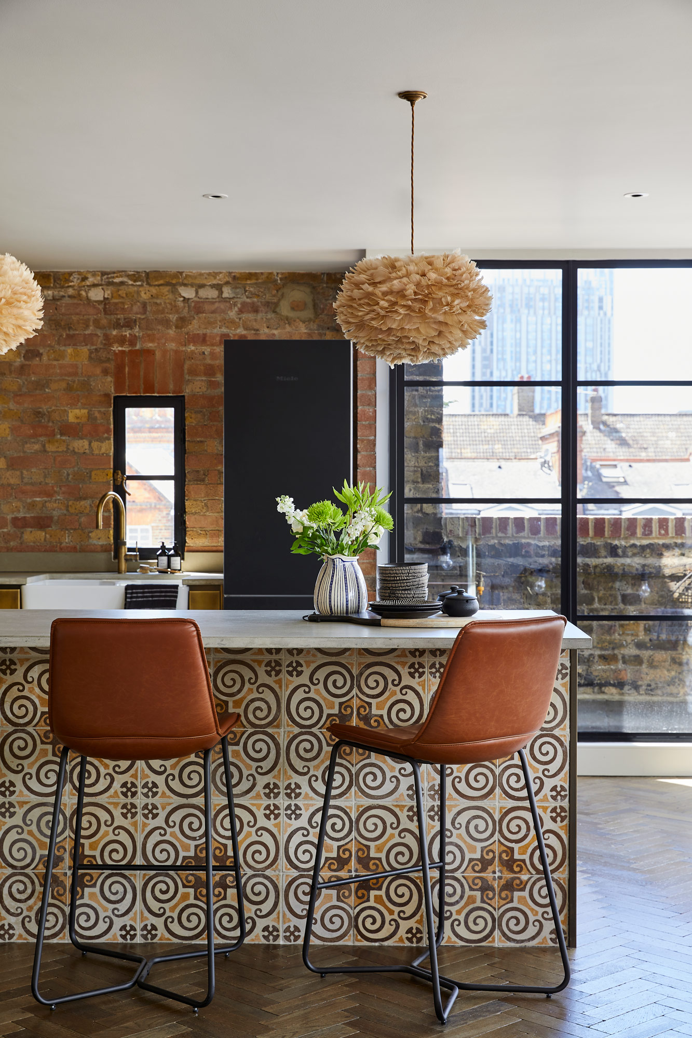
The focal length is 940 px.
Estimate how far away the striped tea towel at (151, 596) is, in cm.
498.0
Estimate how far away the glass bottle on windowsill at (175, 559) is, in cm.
547.3
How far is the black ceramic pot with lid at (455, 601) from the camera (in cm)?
306.4
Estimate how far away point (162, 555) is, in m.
5.477
